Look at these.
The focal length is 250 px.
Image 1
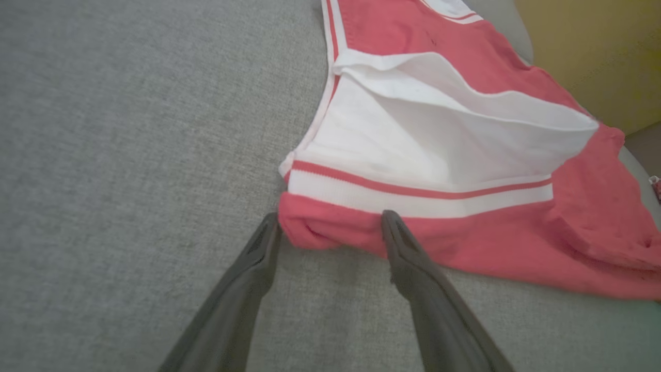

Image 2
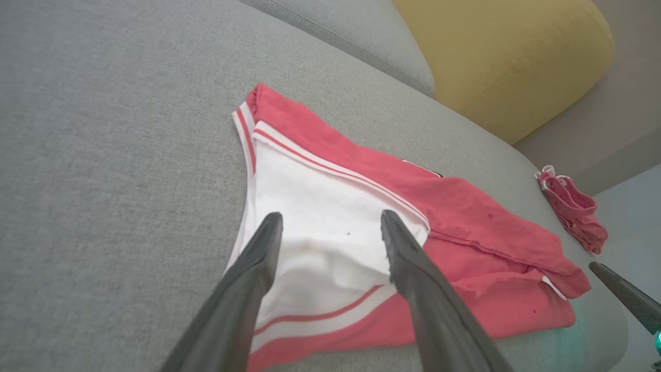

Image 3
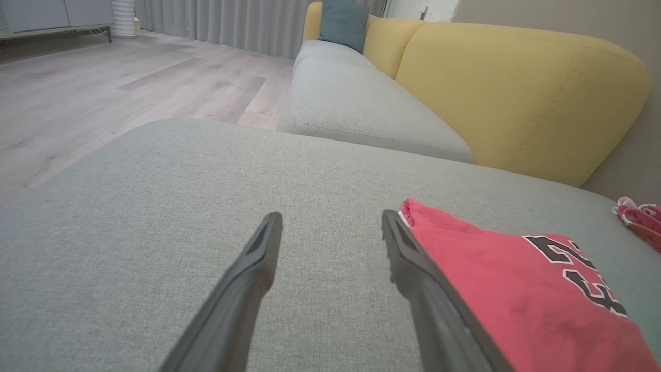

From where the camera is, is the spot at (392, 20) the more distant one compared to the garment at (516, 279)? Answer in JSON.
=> {"estimate": true}
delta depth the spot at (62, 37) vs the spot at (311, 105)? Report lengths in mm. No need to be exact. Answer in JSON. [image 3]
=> {"estimate_mm": 1413}
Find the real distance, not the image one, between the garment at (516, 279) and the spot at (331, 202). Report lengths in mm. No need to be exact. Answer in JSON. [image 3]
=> {"estimate_mm": 190}
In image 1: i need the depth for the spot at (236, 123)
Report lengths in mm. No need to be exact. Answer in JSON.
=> {"estimate_mm": 113}
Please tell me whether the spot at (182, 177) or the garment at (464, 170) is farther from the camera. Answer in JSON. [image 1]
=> {"estimate": "garment at (464, 170)"}
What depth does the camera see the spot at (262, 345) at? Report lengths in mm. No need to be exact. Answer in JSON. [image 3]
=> {"estimate_mm": 170}
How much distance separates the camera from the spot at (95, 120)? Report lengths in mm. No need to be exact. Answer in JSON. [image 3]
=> {"estimate_mm": 1078}
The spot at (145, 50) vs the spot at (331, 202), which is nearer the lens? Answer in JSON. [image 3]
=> {"estimate": "spot at (331, 202)"}
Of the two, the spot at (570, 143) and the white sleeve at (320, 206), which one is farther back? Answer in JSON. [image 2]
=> {"estimate": "spot at (570, 143)"}
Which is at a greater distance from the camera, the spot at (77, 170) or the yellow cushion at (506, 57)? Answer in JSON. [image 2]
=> {"estimate": "yellow cushion at (506, 57)"}
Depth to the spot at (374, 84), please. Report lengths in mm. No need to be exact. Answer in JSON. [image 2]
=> {"estimate_mm": 361}
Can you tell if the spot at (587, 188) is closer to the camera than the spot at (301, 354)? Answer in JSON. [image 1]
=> {"estimate": false}
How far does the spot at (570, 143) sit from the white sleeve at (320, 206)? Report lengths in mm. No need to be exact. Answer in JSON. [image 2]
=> {"estimate_mm": 879}
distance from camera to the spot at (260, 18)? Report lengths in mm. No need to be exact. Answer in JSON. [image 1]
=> {"estimate_mm": 141}
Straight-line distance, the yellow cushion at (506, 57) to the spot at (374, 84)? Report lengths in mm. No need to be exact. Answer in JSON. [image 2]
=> {"estimate_mm": 465}
